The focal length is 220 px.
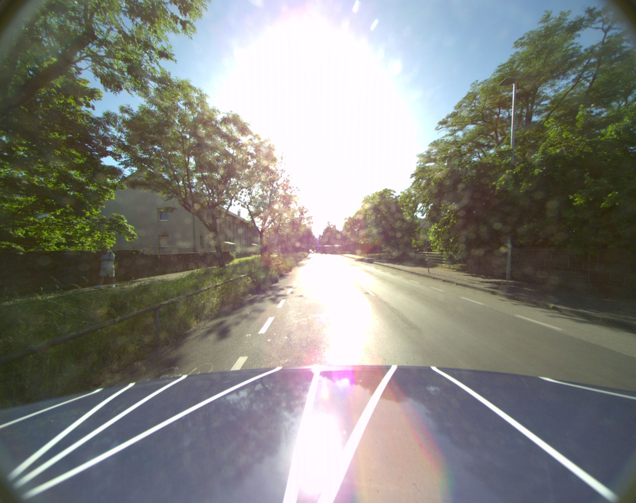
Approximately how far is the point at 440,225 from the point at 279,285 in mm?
8524

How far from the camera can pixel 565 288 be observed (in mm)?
7775

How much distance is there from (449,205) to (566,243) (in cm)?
759

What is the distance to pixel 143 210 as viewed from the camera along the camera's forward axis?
2279cm

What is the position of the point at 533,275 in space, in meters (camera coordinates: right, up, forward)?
(8.60, -0.85, 8.96)

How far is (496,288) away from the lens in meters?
9.08

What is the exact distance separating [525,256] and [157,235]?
28772 mm

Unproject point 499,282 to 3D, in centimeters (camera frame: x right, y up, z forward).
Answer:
(818, -129, 1014)

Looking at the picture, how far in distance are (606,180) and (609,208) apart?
1.87m

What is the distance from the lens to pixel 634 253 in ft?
19.5

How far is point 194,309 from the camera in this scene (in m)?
5.54

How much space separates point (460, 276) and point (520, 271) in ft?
9.91

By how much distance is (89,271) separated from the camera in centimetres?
933

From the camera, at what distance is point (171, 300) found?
5937 millimetres

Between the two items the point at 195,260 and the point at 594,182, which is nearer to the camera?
the point at 594,182

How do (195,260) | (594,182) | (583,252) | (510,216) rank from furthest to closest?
(195,260) → (510,216) → (594,182) → (583,252)

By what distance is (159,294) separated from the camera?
6.23 m

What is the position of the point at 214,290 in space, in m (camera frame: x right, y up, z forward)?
(-3.06, -1.05, 6.53)

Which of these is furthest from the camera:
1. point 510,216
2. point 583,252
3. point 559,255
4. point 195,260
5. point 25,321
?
point 195,260

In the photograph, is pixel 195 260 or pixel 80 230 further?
pixel 195 260

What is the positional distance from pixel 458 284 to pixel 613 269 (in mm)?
4387

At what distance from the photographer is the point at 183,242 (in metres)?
24.0

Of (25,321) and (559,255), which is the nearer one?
(25,321)
